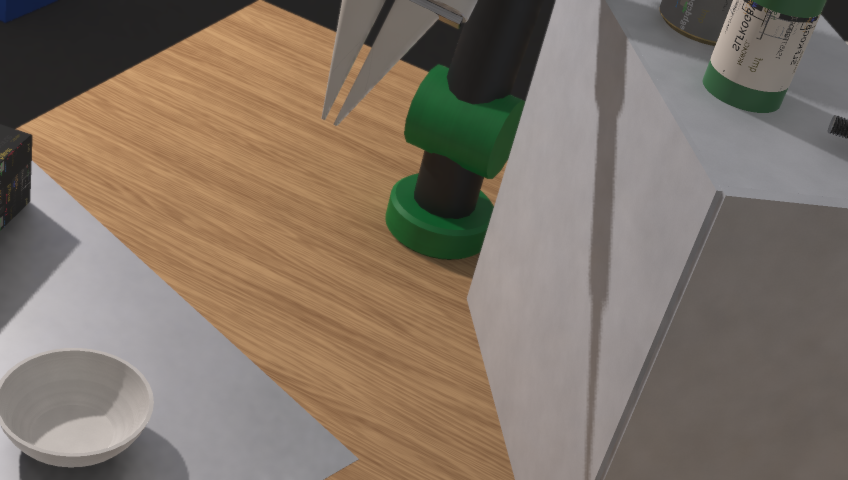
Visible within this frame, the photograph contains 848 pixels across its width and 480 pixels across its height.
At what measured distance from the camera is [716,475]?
2.615ft

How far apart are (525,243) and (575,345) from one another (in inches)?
5.65

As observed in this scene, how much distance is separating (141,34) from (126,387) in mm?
2007

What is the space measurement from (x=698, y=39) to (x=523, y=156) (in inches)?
8.34

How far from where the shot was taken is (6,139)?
103.7cm

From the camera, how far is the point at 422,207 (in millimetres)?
1154

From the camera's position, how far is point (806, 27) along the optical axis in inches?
28.41

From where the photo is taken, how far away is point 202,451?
2.940 ft

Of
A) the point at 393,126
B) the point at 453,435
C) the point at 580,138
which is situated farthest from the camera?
the point at 393,126

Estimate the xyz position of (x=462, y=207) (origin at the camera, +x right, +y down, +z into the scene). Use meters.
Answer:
(0.036, -0.030, 1.147)

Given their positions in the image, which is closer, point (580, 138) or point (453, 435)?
point (580, 138)

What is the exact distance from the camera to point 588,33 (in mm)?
871

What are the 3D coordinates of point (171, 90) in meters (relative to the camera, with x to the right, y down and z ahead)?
(-0.268, -0.159, 1.299)

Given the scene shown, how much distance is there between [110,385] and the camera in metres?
0.904

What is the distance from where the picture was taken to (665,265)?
0.715 metres

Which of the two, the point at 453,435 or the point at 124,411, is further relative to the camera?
the point at 453,435

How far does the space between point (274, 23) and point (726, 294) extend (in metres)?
0.900

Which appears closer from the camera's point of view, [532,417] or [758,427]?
[758,427]

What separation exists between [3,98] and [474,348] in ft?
5.525

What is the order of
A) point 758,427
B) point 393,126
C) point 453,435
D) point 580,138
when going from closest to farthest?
point 758,427
point 580,138
point 453,435
point 393,126

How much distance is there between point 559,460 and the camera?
33.60 inches

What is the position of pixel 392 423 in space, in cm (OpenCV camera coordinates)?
(-2.5, 14.4, 96.3)

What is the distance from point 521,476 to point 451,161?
12.47 inches
